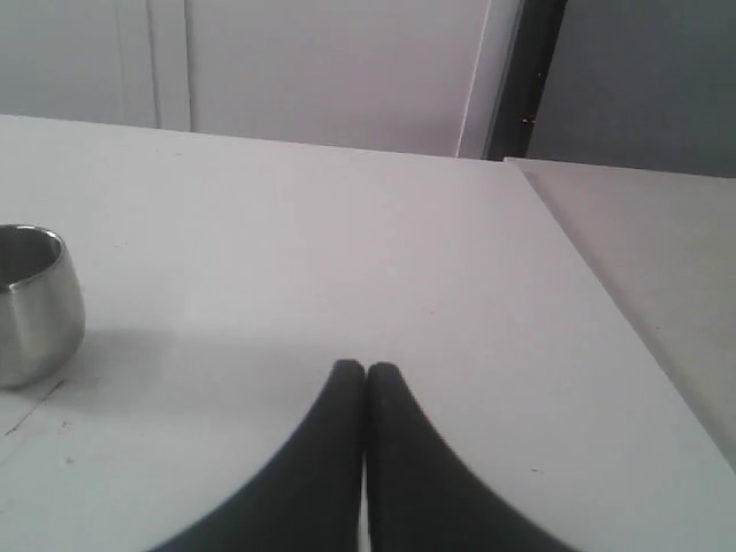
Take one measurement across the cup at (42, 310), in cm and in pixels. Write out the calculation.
True span ≈ 9.2 cm
Endpoints: (42, 228), (42, 377)
Apparent span = 377 − 228 = 149 px
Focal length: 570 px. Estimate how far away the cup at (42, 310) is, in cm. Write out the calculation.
Depth = focal length × true span ÷ apparent span = 570 × 9.2 ÷ 149 = 35.2 cm
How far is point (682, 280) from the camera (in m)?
0.566
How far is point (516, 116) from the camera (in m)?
0.834
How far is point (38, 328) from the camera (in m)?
0.334
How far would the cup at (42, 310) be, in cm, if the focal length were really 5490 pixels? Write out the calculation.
Depth = focal length × true span ÷ apparent span = 5490 × 9.2 ÷ 149 = 339.0 cm
